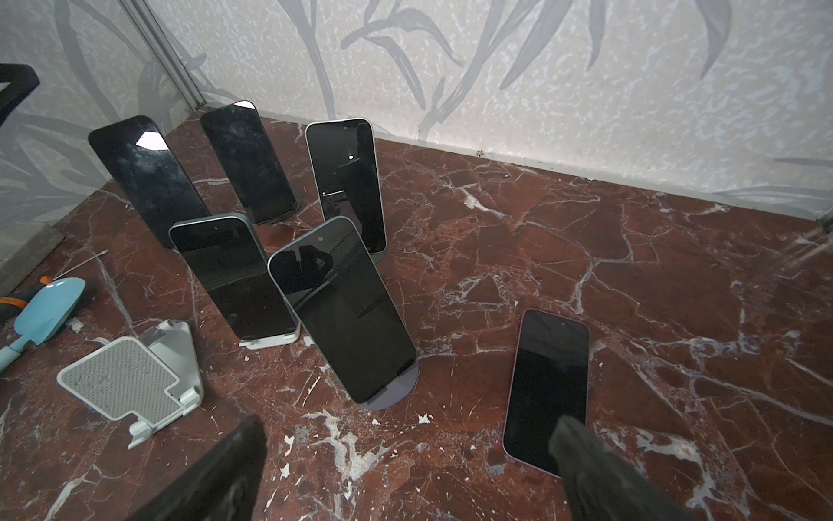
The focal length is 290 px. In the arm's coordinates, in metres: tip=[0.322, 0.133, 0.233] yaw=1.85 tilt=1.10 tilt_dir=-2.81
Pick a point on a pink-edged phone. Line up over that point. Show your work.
Pink-edged phone: pixel (547, 387)
Spot straight below the gripper: (427, 471)
Offset right in the picture ~ 0.125 m
Offset up in the picture ~ 0.064 m
Picture right, in the arm's axes = (cos(yaw), sin(yaw)) = (cos(1.85), sin(1.85)) = (-0.276, 0.961)
Picture up, in the arm's axes = (-sin(yaw), cos(yaw)) = (-0.961, -0.276)
Move = offset right * picture right + offset up * picture up = 0.125 * (-0.276, 0.961) + 0.064 * (-0.961, -0.276) = (-0.096, 0.102) m
Target = tip + move = (0.322, 0.133) + (-0.096, 0.102) = (0.226, 0.235) m
Distance to move = sqrt((-0.096)**2 + 0.102**2) = 0.140 m
Lined up to begin with (within 0.02 m)? 0.140 >= 0.02, so no
